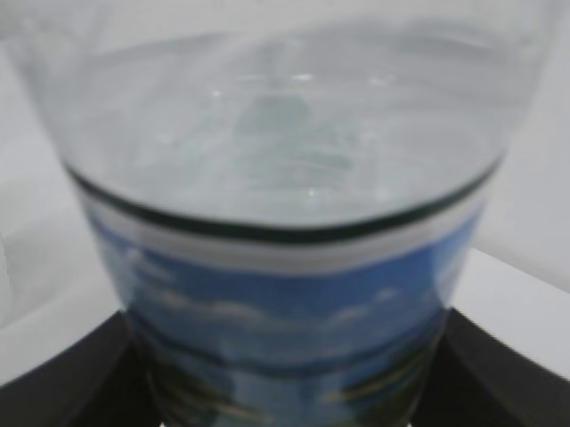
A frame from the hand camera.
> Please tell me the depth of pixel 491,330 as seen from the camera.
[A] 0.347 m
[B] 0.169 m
[A]
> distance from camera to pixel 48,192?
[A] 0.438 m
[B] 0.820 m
[A]
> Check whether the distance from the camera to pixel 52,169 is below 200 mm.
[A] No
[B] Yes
[A]
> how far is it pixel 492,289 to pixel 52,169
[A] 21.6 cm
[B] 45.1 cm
[B]
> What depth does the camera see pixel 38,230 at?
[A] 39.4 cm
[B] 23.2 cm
[A]
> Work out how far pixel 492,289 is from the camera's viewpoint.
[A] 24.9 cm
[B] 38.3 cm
[B]
